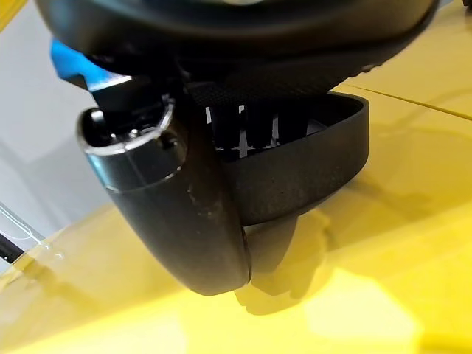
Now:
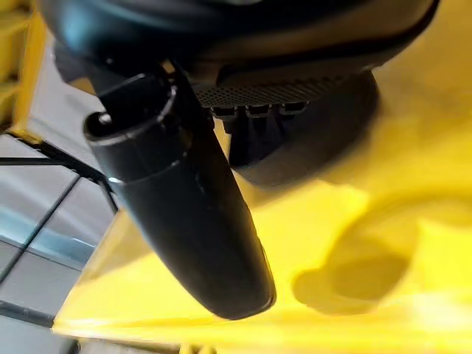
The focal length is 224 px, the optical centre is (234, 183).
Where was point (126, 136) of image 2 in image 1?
on the gripper
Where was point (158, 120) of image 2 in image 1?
on the gripper
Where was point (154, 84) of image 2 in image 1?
on the gripper
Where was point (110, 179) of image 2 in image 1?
on the gripper
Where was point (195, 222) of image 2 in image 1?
moved
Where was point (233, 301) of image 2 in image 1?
on the gripper
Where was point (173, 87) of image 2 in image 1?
on the gripper
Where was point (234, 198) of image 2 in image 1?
on the gripper
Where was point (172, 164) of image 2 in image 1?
on the gripper
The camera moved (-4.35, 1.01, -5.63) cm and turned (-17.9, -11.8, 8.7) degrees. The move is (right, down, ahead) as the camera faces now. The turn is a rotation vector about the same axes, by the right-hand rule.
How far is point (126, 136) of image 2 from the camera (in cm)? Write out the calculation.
Same point in image 1: it moves with the camera, so can't triangulate
Depth ~ 5.4 cm
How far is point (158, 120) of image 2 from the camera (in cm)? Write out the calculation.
Same point in image 1: it moves with the camera, so can't triangulate
Depth ~ 5.4 cm
